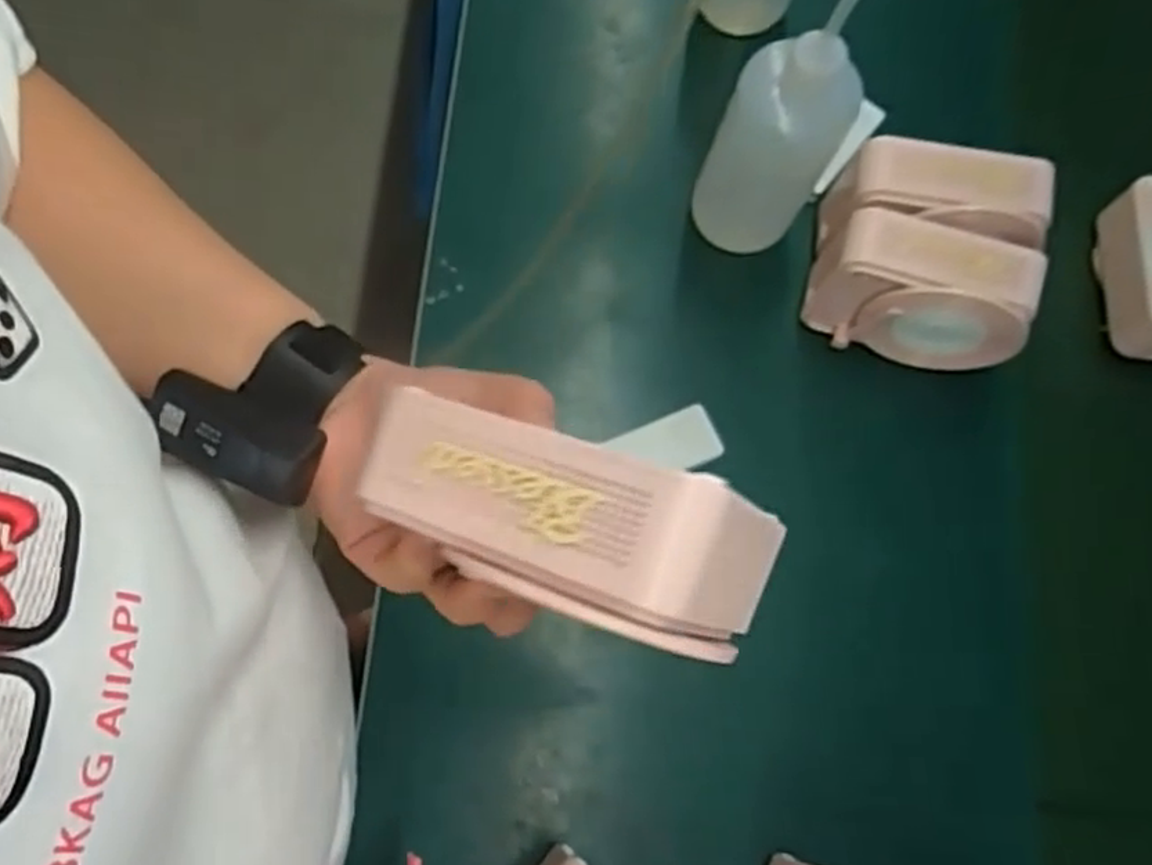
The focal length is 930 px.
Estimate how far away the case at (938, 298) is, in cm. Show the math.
Edge pixels: (812, 264), (1032, 323)
True size ≈ 15.4 cm
Size in the image = √((1032 - 812)² + (323 - 264)²) = 228 px
Depth = focal length × true size / size in the image = 930 × 15.4 / 228 = 62.8 cm
